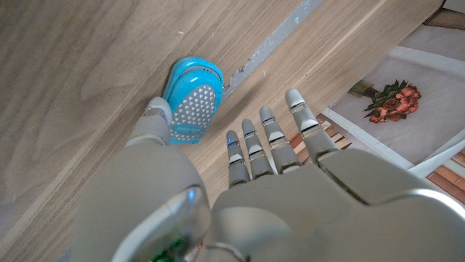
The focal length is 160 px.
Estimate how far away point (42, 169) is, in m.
0.149
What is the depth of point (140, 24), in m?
0.116
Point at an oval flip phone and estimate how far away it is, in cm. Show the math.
Location: (190, 101)
Opposite edges: (164, 93), (216, 111)
Apparent size = √((216 - 164)² + (111 - 93)²) = 55 px
Actual size ≈ 5.1 cm
Distance from the camera = focal length · actual size / apparent size = 160 · 5.1 / 55 = 14.8 cm
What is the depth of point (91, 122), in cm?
14.3
